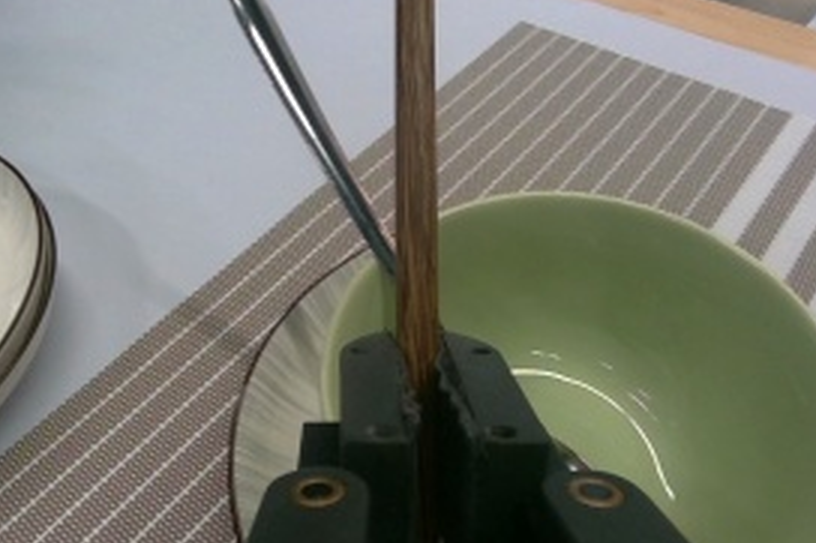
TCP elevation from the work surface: 10.9 centimeters
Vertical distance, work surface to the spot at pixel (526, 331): 3.2 centimeters
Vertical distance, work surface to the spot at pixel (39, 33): 0.0 centimeters
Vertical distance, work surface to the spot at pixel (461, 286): 5.2 centimeters
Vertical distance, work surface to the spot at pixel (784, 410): 5.9 centimeters
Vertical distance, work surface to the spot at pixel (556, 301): 4.2 centimeters
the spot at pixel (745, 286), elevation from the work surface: 7.0 centimeters
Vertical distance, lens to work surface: 20.5 centimeters
